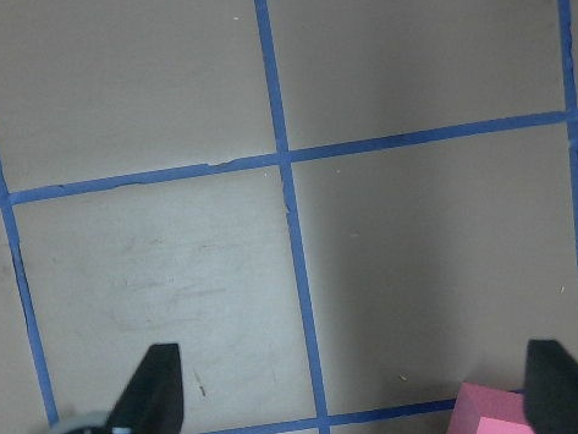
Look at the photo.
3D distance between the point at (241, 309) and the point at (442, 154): 21.7 centimeters
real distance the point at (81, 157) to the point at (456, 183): 31.4 centimeters
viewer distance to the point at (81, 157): 48.4 centimeters
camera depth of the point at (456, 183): 47.3 centimeters
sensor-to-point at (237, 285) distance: 49.6 centimeters
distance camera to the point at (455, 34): 45.4 centimeters
